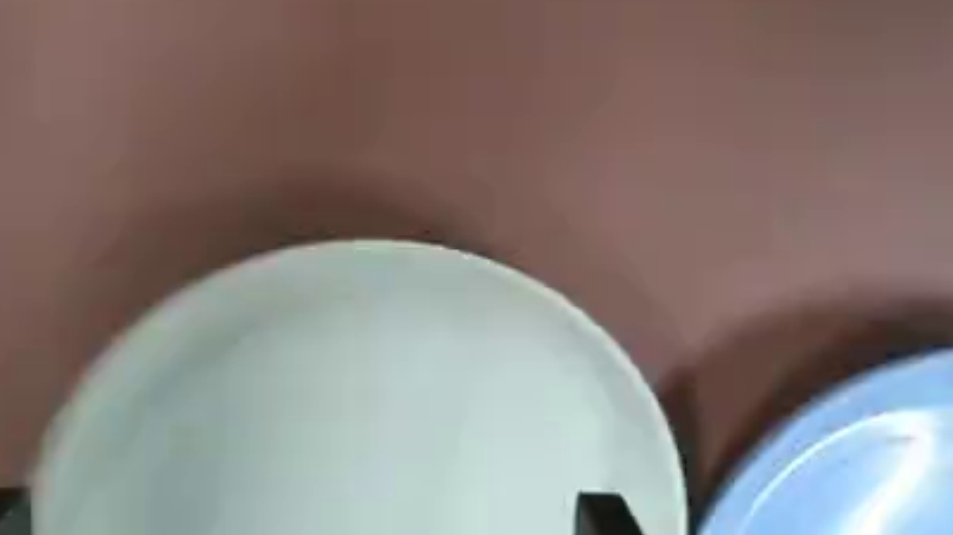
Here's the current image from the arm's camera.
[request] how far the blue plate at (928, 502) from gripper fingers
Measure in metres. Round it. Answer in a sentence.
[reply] The Euclidean distance from the gripper fingertips to the blue plate at (928, 502) is 0.27 m.
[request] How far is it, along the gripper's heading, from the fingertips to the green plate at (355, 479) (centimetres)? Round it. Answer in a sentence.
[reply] The gripper's remaining advance to be level with the green plate at (355, 479) is 14 cm.
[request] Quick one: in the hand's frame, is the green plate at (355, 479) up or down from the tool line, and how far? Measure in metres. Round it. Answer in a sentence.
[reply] For the arm to point straight at the green plate at (355, 479), its up/down shift in gripper coordinates is 0.06 m down.
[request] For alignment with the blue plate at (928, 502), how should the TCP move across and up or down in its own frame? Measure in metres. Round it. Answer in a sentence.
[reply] Aligning the claw with the blue plate at (928, 502) in the end effector's frame takes 0.21 m right and 0.07 m down.
